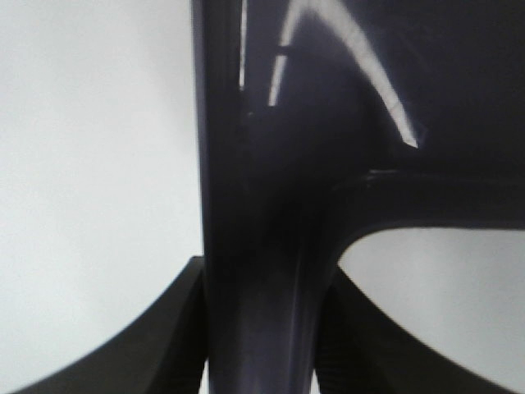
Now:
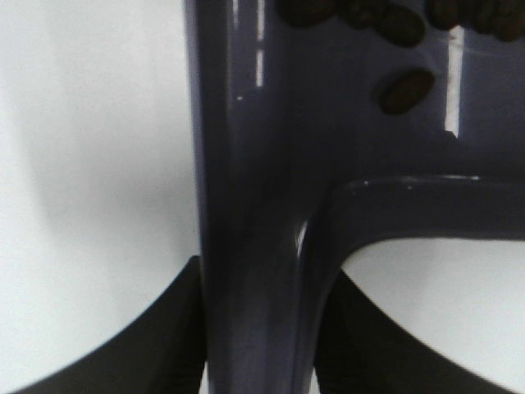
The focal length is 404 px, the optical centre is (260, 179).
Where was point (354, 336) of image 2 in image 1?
on the gripper
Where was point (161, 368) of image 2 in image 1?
on the gripper
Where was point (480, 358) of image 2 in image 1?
out of view
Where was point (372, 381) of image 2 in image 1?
on the gripper
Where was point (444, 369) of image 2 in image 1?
on the gripper
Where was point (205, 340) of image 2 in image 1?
on the gripper
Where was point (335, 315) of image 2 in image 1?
on the gripper
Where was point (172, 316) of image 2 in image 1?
on the gripper
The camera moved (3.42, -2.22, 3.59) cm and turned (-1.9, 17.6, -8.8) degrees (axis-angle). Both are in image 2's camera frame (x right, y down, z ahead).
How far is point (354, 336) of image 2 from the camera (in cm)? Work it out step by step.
Match in image 1: it moves with the camera, so can't triangulate
Depth by eye ≈ 7.8 cm
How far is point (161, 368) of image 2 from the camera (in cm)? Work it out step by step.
Match in image 1: it moves with the camera, so can't triangulate
Depth by eye ≈ 6.5 cm
